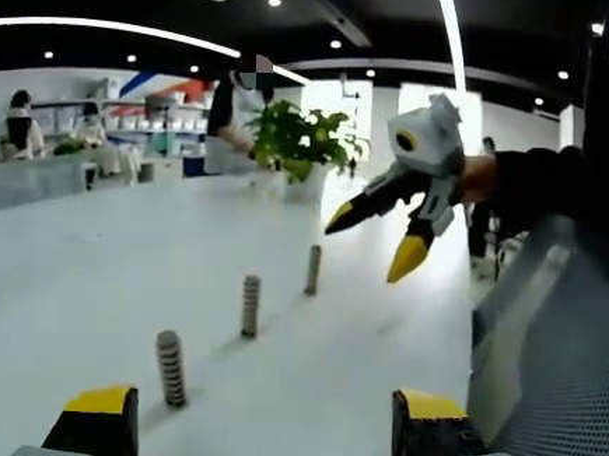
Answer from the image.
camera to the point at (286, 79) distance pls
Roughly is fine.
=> 5.21 m
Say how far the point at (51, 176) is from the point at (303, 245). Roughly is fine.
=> 1.06 m
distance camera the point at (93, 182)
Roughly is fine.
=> 2.27 m
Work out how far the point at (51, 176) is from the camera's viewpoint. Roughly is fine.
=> 0.84 m
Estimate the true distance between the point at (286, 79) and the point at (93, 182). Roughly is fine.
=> 4.15 m
